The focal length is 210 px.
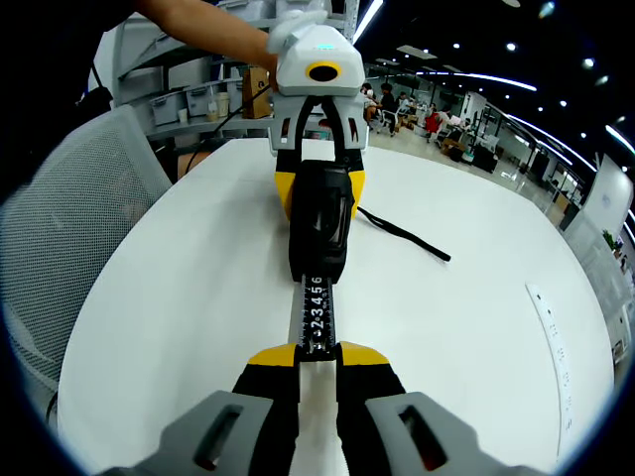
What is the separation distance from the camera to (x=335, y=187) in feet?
0.502

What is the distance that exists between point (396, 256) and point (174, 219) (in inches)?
11.08

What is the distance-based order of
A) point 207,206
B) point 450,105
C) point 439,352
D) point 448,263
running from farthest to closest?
point 450,105 → point 207,206 → point 448,263 → point 439,352

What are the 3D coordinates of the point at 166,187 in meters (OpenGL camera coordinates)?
(-0.280, 0.103, -0.284)

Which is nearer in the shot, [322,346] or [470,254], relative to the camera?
[322,346]

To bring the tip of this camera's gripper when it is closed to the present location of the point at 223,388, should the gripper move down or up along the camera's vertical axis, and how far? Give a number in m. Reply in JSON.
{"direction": "down", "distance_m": 0.035}

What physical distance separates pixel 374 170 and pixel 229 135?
1.411m

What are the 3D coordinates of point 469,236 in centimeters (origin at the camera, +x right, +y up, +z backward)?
(22.7, 1.5, -26.9)

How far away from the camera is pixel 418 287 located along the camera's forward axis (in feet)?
0.626

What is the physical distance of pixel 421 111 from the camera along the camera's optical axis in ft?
13.410

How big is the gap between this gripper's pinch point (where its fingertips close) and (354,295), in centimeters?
6.1

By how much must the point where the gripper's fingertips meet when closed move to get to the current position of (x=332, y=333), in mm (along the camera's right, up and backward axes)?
(2, 7, 2)

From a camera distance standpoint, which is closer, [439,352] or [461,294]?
[439,352]

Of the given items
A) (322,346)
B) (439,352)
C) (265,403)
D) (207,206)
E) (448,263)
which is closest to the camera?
(265,403)

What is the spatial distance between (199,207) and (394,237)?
25.8 cm

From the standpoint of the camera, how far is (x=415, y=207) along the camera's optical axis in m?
0.303

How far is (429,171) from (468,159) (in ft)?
14.932

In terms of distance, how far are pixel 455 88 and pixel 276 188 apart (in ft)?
21.554

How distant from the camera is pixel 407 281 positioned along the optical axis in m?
0.195

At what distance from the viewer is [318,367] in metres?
0.129

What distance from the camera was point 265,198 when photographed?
0.274m

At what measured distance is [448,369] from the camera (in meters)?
0.128

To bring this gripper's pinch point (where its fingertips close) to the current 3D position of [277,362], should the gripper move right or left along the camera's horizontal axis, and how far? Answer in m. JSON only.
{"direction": "left", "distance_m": 0.025}

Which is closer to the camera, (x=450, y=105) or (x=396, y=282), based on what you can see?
(x=396, y=282)

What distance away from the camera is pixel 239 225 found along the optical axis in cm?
22.9

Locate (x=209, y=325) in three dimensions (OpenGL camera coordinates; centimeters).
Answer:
(-9.0, -6.3, -13.9)

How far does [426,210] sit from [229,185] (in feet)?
1.022
